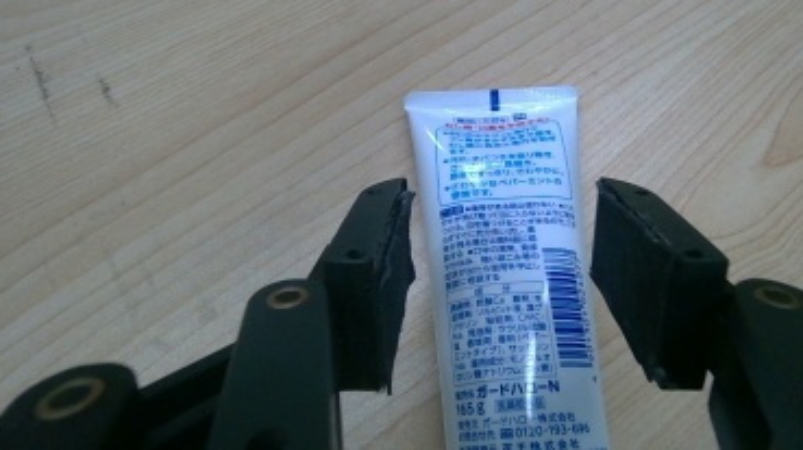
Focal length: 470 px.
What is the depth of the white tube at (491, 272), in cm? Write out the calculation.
Actual size ≈ 4.3 cm
Endpoints: (432, 278), (579, 264)
Size in pixels = √((579 - 432)² + (278 - 264)²) = 148 px
Depth = focal length × actual size / size in pixels = 470 × 4.3 / 148 = 13.7 cm
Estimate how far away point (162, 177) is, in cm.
17.0
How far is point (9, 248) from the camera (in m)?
0.161
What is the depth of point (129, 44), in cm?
19.0
